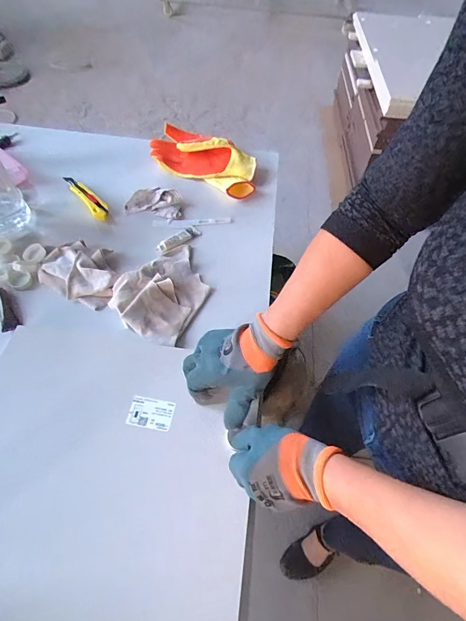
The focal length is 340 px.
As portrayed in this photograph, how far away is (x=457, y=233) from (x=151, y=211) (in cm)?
62.2

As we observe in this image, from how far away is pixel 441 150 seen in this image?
10.13 inches

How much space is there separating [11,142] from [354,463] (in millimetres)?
1008

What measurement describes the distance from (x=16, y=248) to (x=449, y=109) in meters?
0.694

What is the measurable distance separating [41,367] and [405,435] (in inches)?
19.61

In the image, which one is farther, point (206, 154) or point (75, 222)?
point (206, 154)

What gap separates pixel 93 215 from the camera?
2.292ft

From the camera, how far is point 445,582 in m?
0.255

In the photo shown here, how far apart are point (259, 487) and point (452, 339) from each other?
0.263m

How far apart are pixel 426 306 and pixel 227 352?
0.248 metres

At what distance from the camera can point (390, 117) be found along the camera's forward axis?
1499 mm

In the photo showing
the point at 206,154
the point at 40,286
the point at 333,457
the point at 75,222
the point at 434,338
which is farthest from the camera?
the point at 206,154

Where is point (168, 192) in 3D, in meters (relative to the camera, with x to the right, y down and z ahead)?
(-0.138, -0.253, 0.729)

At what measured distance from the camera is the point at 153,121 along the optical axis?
2200mm

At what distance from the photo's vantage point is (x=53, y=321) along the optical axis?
57.1 centimetres

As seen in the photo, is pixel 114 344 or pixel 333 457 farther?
pixel 114 344

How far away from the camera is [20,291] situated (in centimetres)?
59.8

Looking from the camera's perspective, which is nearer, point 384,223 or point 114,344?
point 384,223

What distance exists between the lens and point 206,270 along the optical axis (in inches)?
25.68

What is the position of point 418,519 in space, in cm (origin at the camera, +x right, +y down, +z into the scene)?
(15.5, 17.5, 28.4)

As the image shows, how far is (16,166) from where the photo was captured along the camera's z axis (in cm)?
75.1

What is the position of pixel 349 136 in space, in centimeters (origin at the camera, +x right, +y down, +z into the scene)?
(73.3, -109.7, 214.1)

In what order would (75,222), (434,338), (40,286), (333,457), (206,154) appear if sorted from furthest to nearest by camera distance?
(206,154) > (75,222) > (40,286) > (333,457) > (434,338)
